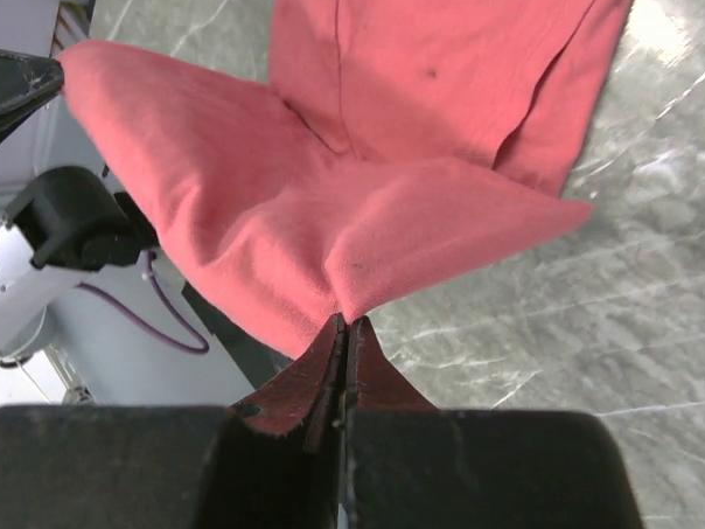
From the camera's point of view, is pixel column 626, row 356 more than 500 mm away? No
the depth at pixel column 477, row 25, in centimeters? 27.4 cm
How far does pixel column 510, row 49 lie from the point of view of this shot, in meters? 0.268 m
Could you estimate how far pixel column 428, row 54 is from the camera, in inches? 11.7 in
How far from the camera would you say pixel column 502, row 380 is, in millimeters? 337 mm
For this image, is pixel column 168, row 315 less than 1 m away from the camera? Yes
